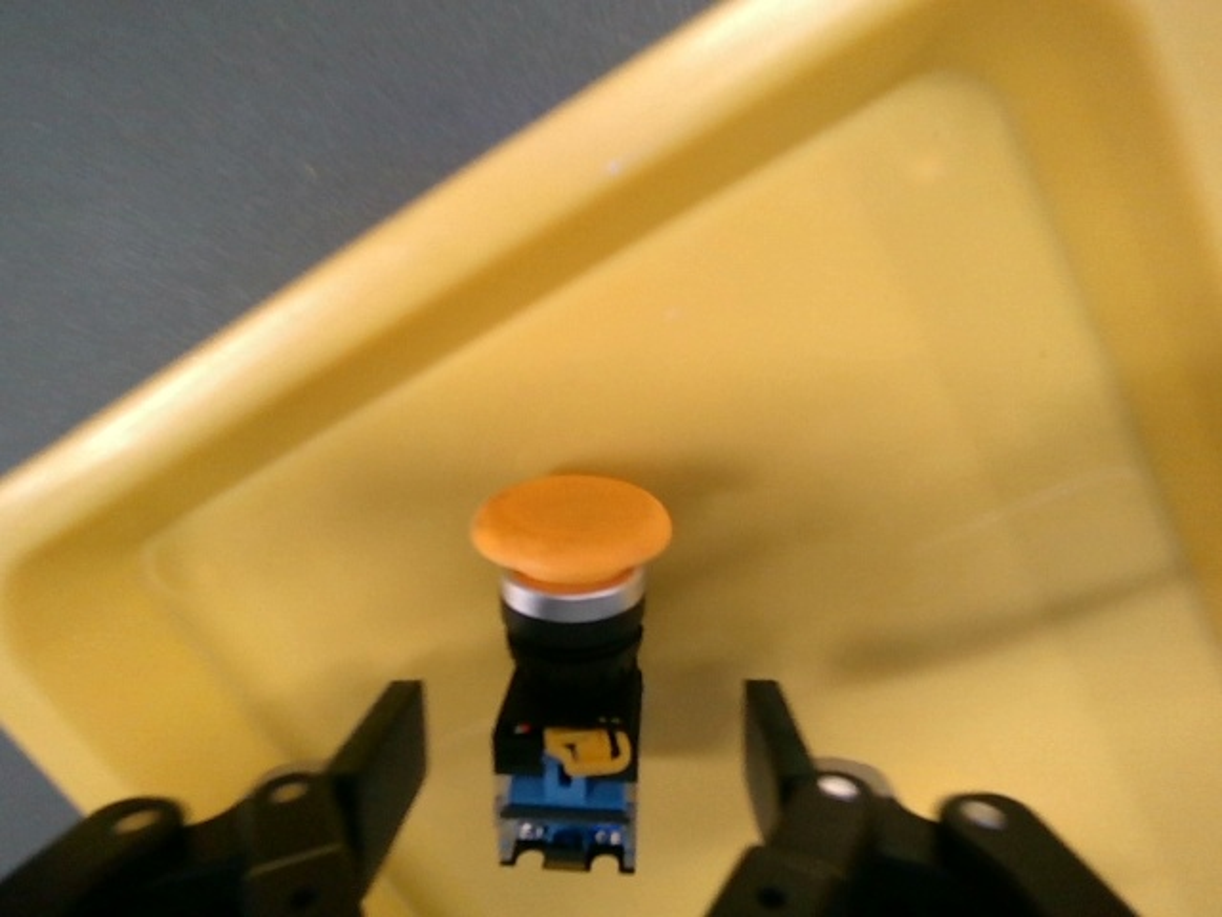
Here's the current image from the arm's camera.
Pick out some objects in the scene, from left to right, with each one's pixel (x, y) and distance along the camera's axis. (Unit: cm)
- orange push button switch: [571, 532], 13.1 cm
- yellow plastic tray: [905, 316], 14.8 cm

